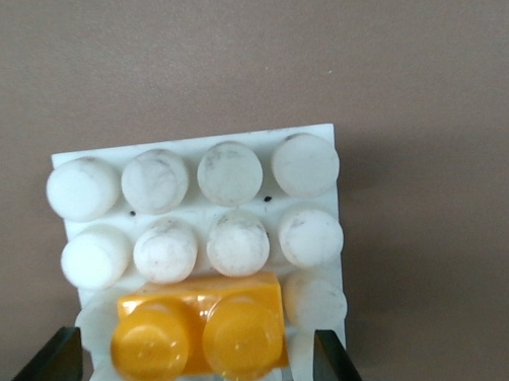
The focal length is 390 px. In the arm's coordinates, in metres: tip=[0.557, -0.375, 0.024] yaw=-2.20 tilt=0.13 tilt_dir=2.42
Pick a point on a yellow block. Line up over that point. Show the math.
Yellow block: at (199, 325)
Where the gripper would land: (199, 337)
Error right in the image ≈ 0.001 m
Error up in the image ≈ 0.011 m
Image right, in the arm's axes = (cos(yaw), sin(yaw)) = (cos(-2.20), sin(-2.20)) = (-0.589, -0.808)
Image up, in the arm's axes = (-sin(yaw), cos(yaw)) = (0.808, -0.589)
Move = error right × image right + error up × image up = 0.001 × (-0.589, -0.808) + 0.011 × (0.808, -0.589) = (0.008, -0.007) m
Target = tip + move = (0.557, -0.375) + (0.008, -0.007) = (0.565, -0.382) m
Length of the move = √(0.008² + (-0.007)²) = 0.011 m
Lined up to begin with (within 0.02 m)? 0.011 < 0.02, so yes
